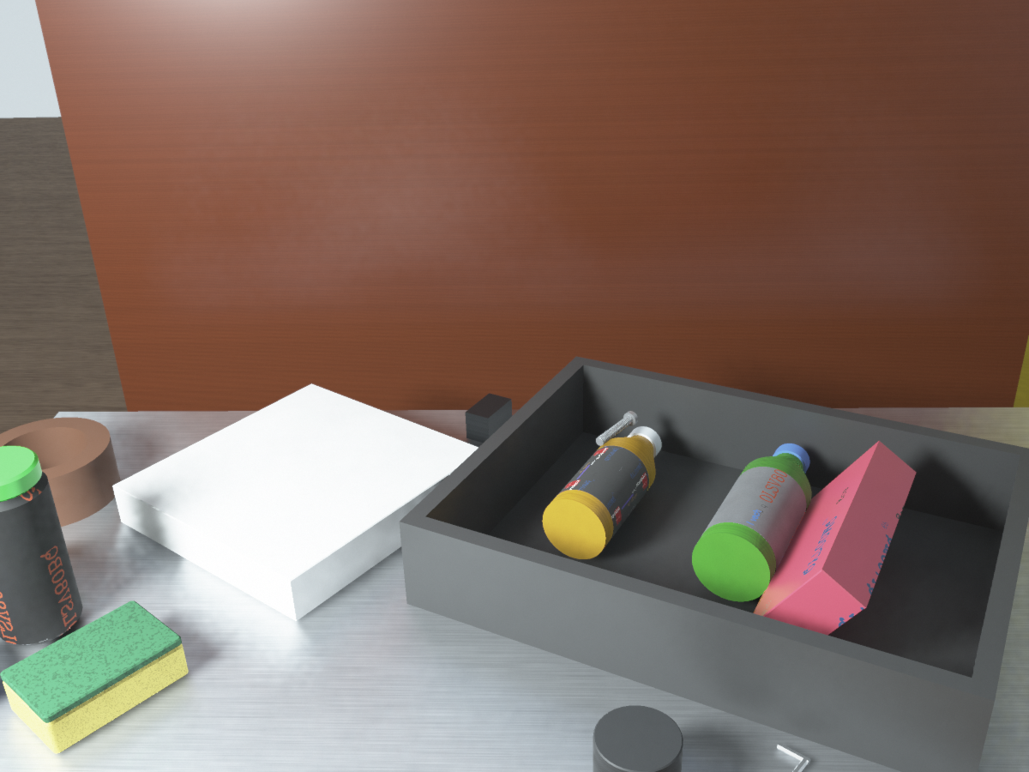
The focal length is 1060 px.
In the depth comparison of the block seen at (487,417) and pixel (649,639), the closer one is pixel (649,639).
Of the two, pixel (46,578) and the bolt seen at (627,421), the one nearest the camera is pixel (46,578).
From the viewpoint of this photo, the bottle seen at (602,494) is 0.83 metres away.
